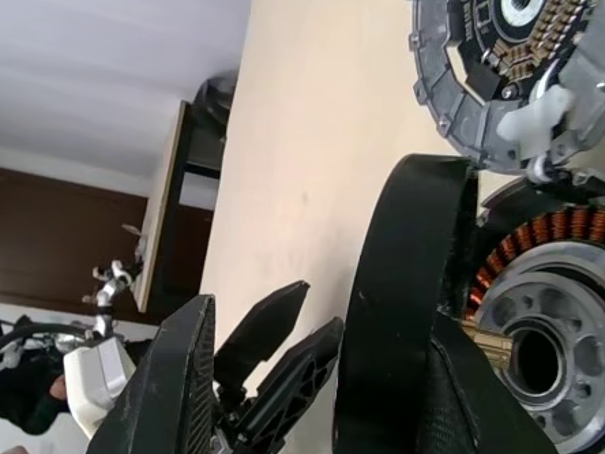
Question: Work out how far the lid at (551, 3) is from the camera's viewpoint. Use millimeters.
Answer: Approximately 140 millimeters.

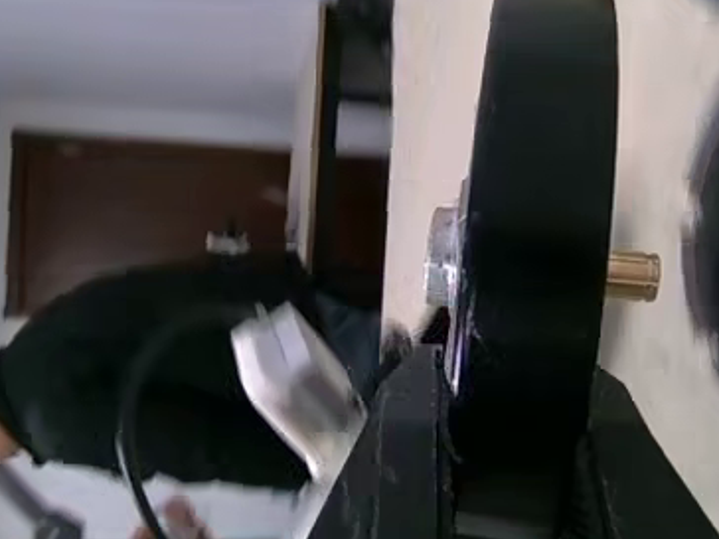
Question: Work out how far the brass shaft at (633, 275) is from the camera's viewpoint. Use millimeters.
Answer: Approximately 98 millimeters.

